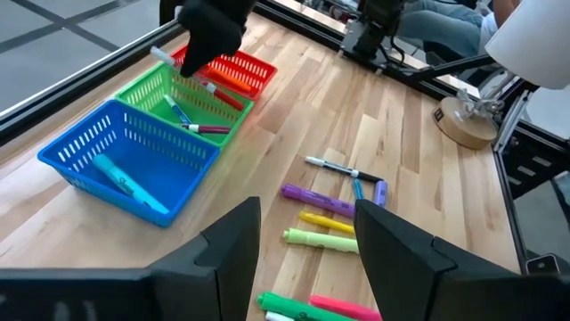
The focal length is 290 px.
**Question:** Suppose a robot drags the blue marker at pixel <103, 163> a little to the left. Relative to the image, is that away from the centre or toward the centre?
**Answer:** away from the centre

**Question:** If a crop mistakenly cut the part of the blue basket at pixel <163, 156> out of the photo, which half was removed, left or right?
**Answer:** left

